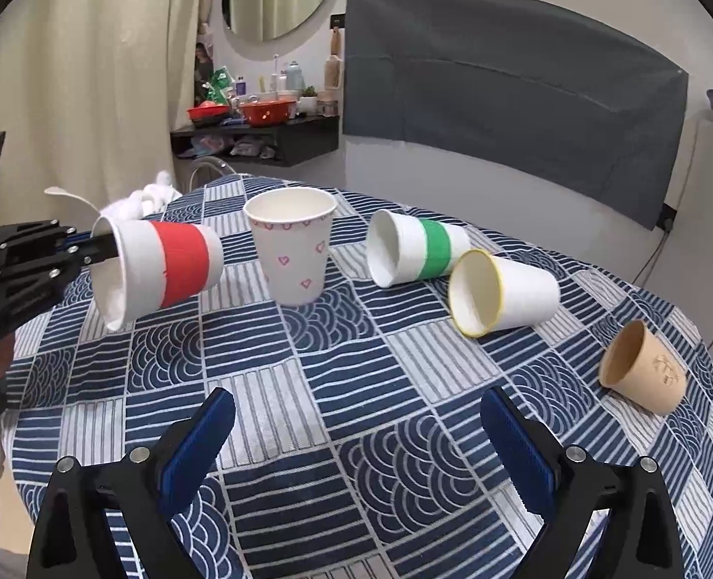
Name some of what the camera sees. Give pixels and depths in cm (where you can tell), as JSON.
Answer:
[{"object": "brown cup", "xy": [645, 369]}, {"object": "blue patchwork tablecloth", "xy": [355, 371], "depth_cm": 21.7}, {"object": "green-band cup", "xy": [414, 252]}, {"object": "yellow-rim cup", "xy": [499, 292], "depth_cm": 21.1}, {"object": "heart-print cup", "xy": [293, 245], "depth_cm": 22.4}]

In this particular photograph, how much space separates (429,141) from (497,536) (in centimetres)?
99.6

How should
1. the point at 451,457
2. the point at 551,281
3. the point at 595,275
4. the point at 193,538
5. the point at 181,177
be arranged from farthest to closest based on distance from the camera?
the point at 181,177, the point at 595,275, the point at 551,281, the point at 451,457, the point at 193,538

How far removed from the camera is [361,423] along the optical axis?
184 millimetres

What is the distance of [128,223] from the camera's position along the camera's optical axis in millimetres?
143

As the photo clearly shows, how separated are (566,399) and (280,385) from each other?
22.9 centimetres

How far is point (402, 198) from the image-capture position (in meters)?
1.051

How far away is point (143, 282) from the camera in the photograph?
0.142m

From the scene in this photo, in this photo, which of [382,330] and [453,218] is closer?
[382,330]

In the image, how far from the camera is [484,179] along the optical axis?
86.7 cm

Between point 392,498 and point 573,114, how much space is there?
39.13 inches

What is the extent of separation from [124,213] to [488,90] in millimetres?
1157

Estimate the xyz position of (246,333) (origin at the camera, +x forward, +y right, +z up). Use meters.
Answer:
(0.239, -0.091, -0.036)

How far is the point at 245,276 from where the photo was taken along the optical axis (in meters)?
0.302

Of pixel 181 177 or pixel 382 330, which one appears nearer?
pixel 382 330

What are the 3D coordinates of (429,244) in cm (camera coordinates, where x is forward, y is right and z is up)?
(26.8, 6.6, 4.1)

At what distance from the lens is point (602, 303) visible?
0.300 m

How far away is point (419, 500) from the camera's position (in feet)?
0.470
